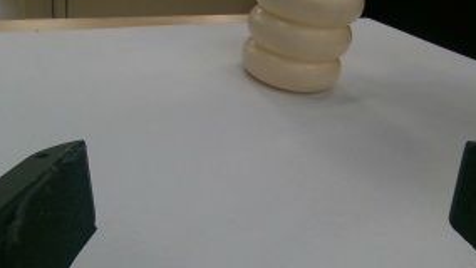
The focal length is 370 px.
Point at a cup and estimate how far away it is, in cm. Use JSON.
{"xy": [302, 29], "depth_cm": 32.2}
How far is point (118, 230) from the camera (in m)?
0.185
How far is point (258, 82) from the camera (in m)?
0.366
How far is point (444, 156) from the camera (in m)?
0.308
